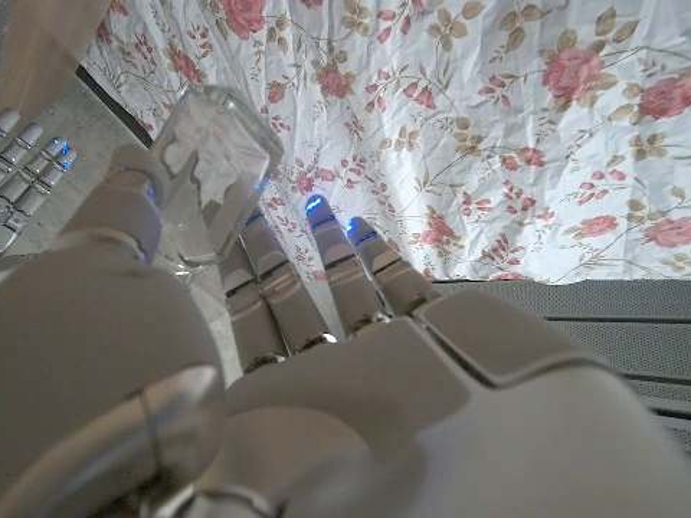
1. How far apart, point to point, are the spot at pixel 628,138 and the spot at pixel 432,36? Use mm.
273mm
2. How far apart, point to point, are the spot at pixel 539,134 and the spot at pixel 387,171? Use mm.
243mm
3. How far apart, point to point, are the spot at pixel 343,150 and the spot at pixel 477,35? Use mm.
285mm
4. So how far away from us is the spot at pixel 343,150 in this picture? Use mm.
650mm
5. depth check: the spot at pixel 628,138 vs the spot at pixel 550,282, which is farther
The spot at pixel 550,282
